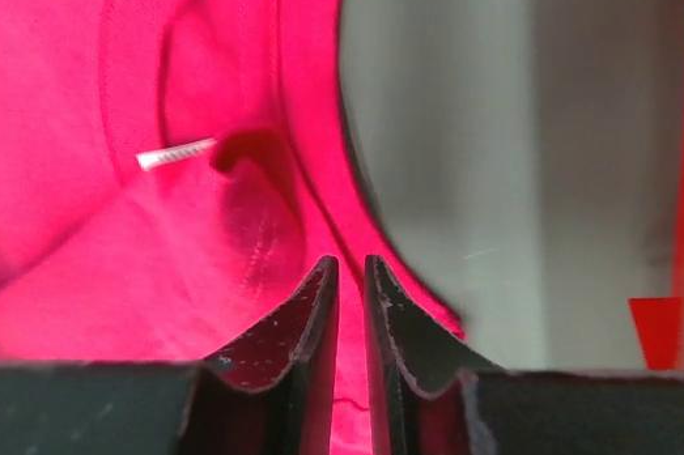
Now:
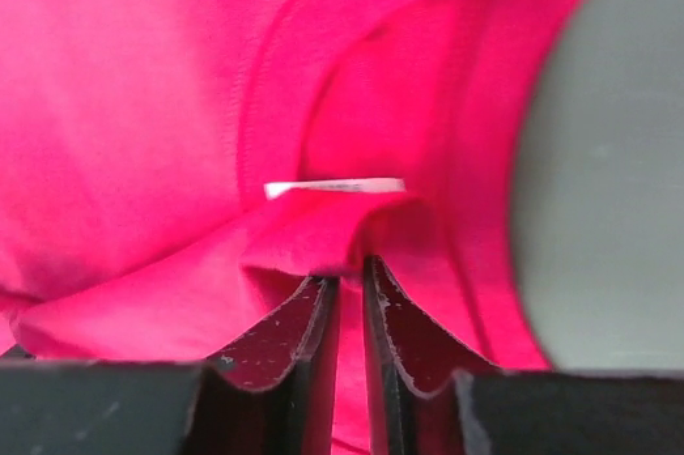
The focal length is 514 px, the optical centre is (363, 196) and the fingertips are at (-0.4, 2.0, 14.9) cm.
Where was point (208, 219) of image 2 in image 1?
[92, 200]
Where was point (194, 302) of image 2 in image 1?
[93, 284]
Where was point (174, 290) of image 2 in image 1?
[72, 276]
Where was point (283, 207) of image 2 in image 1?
[153, 173]
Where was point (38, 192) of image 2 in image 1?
out of view
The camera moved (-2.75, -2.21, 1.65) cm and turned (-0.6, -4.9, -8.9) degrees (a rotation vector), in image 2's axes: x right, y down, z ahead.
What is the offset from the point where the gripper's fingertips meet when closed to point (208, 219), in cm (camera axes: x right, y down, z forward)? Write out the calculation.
Same point in image 1: (92, 200)
Lens distortion: small
With the camera's turn undone = (92, 200) rotated by (0.6, 4.9, 8.9) degrees = (149, 158)
Disparity in y = 158 − 219 = -61 px
Pixels from centre = 158 − 196 = -38 px
Depth = (focal length × move down − pixels from centre × move ahead) ÷ disparity = (514 × (-2.21) − (-38) × 1.65) ÷ (-61) = (-1135.94 − (-62.7)) ÷ (-61) = -1073.24 ÷ (-61) = 17.6 cm
Right of the camera = (x − centre x) × depth ÷ focal length = (208 − 363) × 17.6 ÷ 514 = -5.3 cm
Down from the camera = (y − centre y) × depth ÷ focal length = (219 − 196) × 17.6 ÷ 514 = 0.8 cm
Offset = (right, down, depth) − fingertips = (-5.3, 0.8, 17.6) − (-0.4, 2.0, 14.9) = (-4.9, -1.2, 2.7) cm
Between the fingers? no
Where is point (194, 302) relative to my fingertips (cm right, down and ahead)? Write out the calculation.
Same point in image 1: (93, 284)
Lens distortion: small
With the camera's turn undone = (93, 284) rotated by (0.6, 4.9, 8.9) degrees = (138, 237)
Disparity in y = 237 − 302 = -65 px
Pixels from centre = 237 − 196 = 41 px
Depth = (focal length × move down − pixels from centre × move ahead) ÷ disparity = (514 × (-2.21) − 41 × 1.65) ÷ (-65) = (-1135.94 − 67.65) ÷ (-65) = -1203.59 ÷ (-65) = 18.5 cm
Right of the camera = (x − centre x) × depth ÷ focal length = (194 − 363) × 18.5 ÷ 514 = -6.1 cm
Down from the camera = (y − centre y) × depth ÷ focal length = (302 − 196) × 18.5 ÷ 514 = 3.8 cm
Offset = (right, down, depth) − fingertips = (-6.1, 3.8, 18.5) − (-0.4, 2.0, 14.9) = (-5.7, 1.8, 3.6) cm
Between the fingers? no
